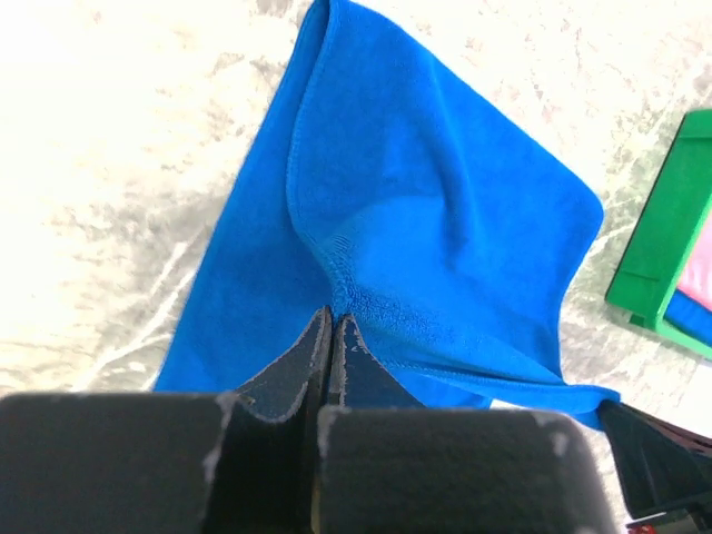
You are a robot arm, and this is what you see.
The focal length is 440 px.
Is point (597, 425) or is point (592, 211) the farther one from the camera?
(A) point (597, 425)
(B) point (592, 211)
(B)
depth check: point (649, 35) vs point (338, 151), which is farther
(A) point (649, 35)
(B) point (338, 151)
(A)
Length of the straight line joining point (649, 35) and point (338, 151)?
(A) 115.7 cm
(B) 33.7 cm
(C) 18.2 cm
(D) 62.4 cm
(B)
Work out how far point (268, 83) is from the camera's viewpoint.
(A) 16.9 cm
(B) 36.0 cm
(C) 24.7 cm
(C)
